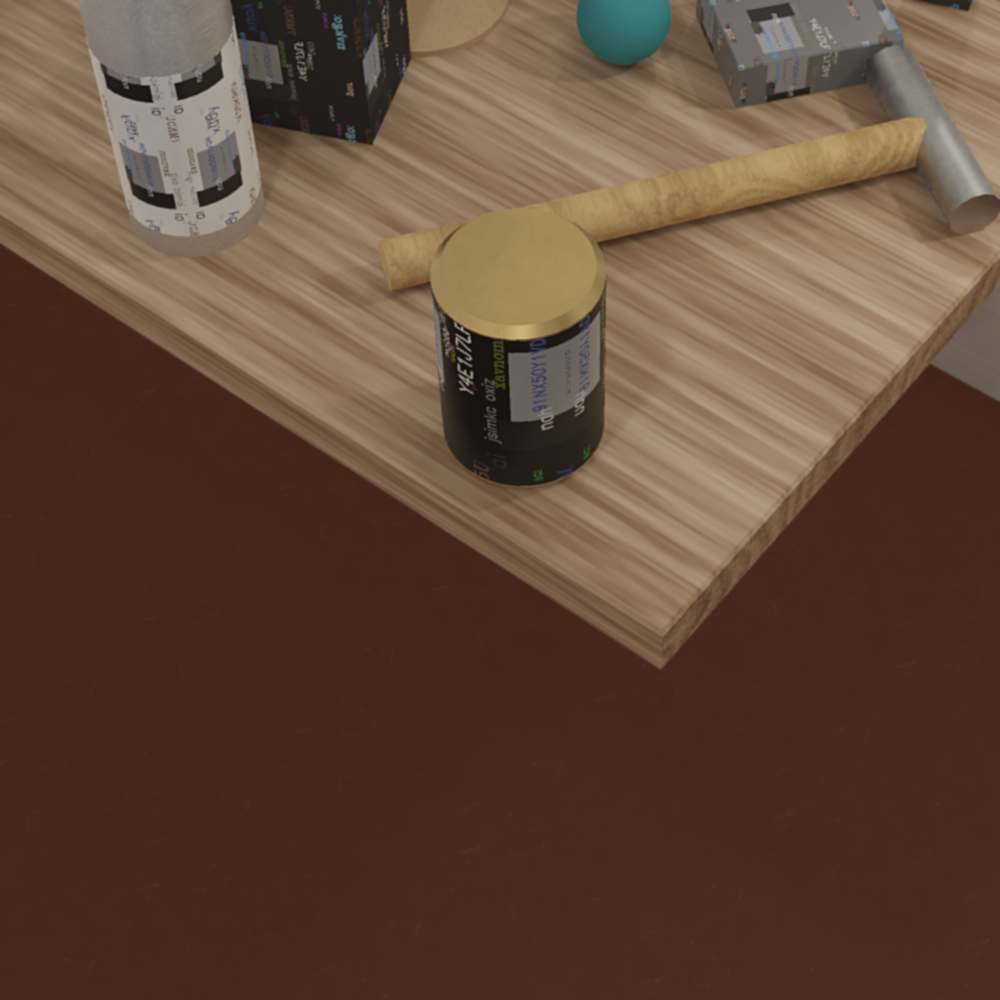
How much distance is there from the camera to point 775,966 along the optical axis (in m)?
1.765

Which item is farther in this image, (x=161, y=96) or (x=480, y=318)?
(x=161, y=96)

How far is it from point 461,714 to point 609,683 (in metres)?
0.135

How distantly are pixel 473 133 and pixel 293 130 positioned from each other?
0.305 feet

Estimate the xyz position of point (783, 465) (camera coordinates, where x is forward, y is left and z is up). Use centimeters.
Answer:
(97.6, -12.8, 1.6)

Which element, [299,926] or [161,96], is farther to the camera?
[299,926]

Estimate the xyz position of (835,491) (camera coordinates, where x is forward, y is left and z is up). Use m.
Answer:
(2.047, -0.318, 0.008)

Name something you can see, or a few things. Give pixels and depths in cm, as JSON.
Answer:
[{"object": "can", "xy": [520, 345], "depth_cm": 88.9}]

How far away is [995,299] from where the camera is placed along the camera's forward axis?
2.011 metres

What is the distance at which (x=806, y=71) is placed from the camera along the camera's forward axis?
110.2 centimetres

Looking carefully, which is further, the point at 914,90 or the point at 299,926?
the point at 299,926

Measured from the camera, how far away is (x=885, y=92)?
1.089 m

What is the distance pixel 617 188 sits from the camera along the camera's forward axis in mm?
1047

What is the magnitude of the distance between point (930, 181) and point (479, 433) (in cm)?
27.7

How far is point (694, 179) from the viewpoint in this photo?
104.8cm

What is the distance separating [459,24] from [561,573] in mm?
354

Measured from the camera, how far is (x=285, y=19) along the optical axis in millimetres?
1050

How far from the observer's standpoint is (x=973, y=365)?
2.095m
